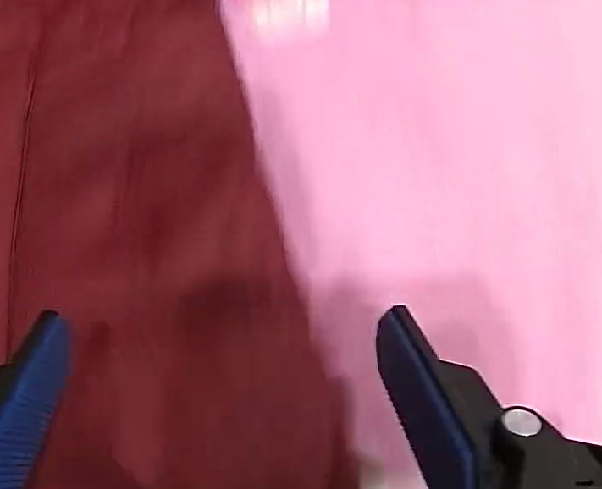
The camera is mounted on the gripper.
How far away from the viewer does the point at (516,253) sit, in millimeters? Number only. 170
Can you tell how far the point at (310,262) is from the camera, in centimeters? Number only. 17.8
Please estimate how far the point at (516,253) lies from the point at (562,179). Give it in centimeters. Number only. 3.8
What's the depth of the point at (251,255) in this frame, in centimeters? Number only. 15.6
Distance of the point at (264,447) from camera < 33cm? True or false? true
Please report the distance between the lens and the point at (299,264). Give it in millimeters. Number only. 178
